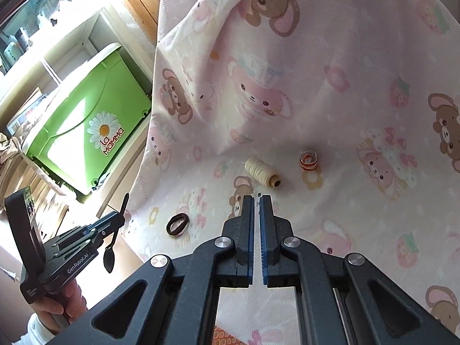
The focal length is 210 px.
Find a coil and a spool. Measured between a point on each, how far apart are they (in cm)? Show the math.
Coil: at (308, 160), depth ≈ 24.1 cm
Spool: at (261, 172), depth ≈ 23.9 cm
Offset in the image plane ≈ 5.8 cm
Depth offset = 24.1 - 23.9 = 0.2 cm
Total distance = √(offset in the image plane² + depth offset²) = √(5.8² + 0.2²) = 5.8 cm
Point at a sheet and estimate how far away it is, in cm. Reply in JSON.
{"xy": [374, 83], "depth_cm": 15.3}
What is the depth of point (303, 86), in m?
0.183
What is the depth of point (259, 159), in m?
0.277
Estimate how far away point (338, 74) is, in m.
0.159
